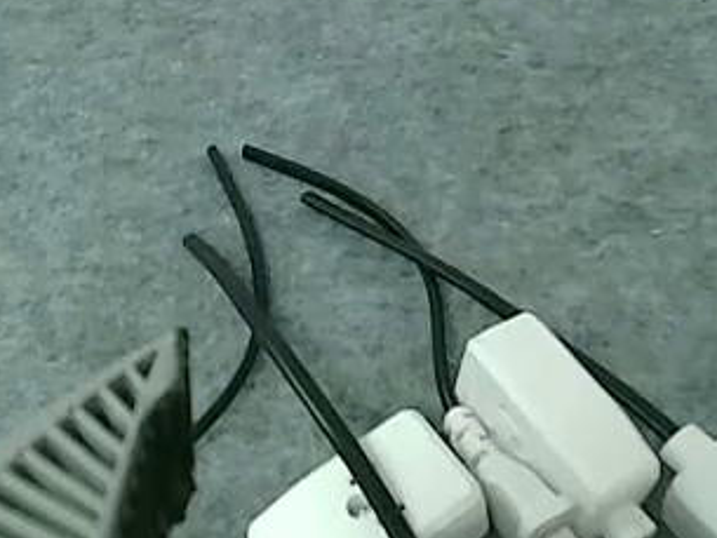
Out of point (175,365) and point (407,370), which one is the farther away? Answer in a sentence.
Answer: That's point (407,370).
Out of point (687,198) and point (85,38), which one is the farther away? Answer in a sentence.
Answer: That's point (85,38).
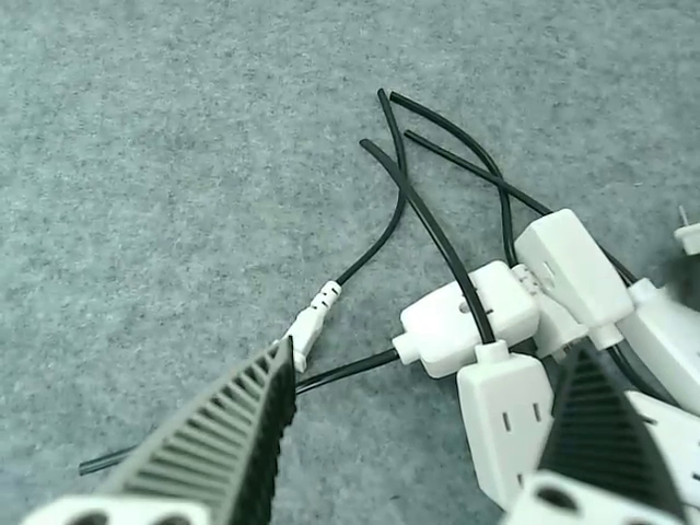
Out of point (452,194) and point (396,450), which one is the farther away? Answer in a sentence.
Answer: That's point (452,194).
Out of point (536,46) and point (420,506), which one is the farther away? Answer in a sentence.
Answer: That's point (536,46).
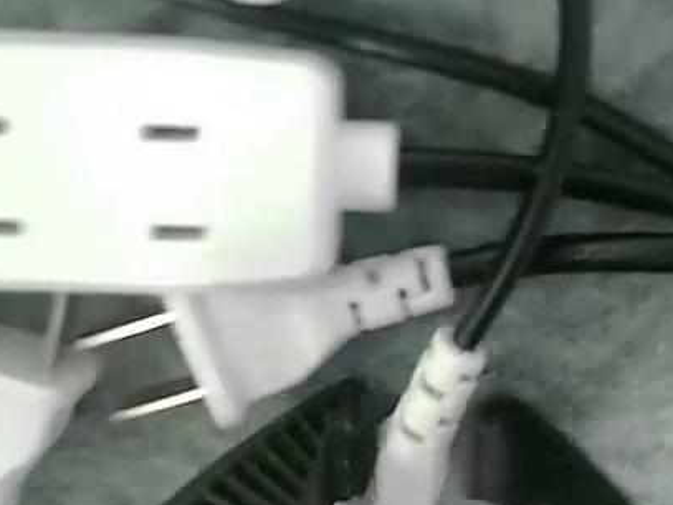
Out of point (105,174) and point (620,413), which one is the farther away? Answer in a sentence.
Answer: That's point (620,413).
Out of point (604,499) and point (109,7), which one is the farther away? Answer in a sentence.
Answer: That's point (109,7).
